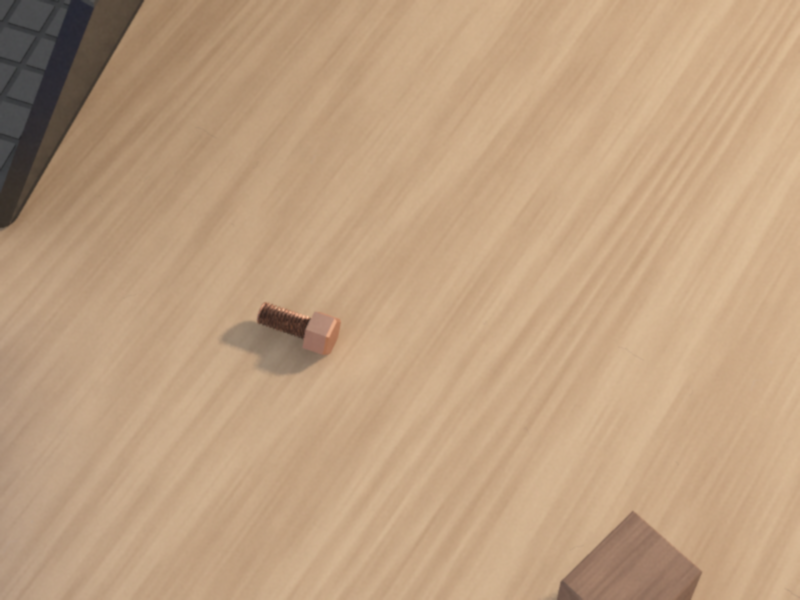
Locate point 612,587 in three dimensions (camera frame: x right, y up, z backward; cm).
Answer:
(7.3, -9.9, -55.6)

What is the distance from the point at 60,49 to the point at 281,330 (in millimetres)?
161

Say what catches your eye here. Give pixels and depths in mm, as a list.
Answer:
- bolt [302,327]: 655 mm

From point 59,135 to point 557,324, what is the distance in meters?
0.229

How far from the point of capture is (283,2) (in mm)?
757

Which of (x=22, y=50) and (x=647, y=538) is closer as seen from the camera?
(x=647, y=538)

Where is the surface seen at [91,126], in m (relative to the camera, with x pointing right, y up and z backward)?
(-0.138, 0.078, -0.722)

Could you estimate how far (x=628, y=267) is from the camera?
68.1 centimetres

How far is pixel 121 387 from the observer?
65.5 centimetres

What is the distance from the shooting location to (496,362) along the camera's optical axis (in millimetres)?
659

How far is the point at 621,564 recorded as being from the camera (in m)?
0.560

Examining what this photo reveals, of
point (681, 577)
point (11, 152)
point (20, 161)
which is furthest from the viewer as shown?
point (11, 152)

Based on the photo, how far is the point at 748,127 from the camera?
716mm

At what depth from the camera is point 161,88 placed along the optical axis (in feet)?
2.402

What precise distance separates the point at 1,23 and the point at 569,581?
14.77 inches

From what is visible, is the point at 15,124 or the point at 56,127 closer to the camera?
the point at 56,127

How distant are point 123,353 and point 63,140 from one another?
0.374ft

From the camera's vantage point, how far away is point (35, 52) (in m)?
0.727
